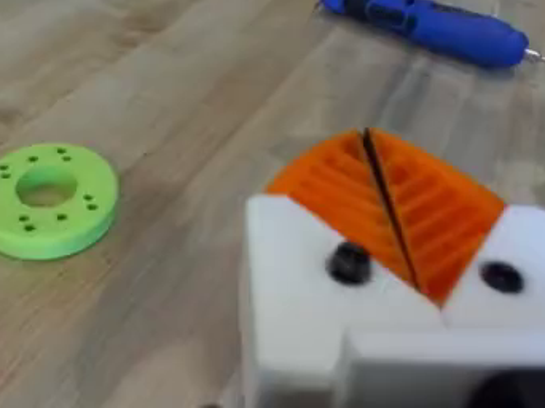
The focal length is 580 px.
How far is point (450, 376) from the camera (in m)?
0.08
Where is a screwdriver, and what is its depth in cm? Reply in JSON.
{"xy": [424, 19], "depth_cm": 56.6}
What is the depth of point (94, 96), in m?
0.47
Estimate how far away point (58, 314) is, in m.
0.32
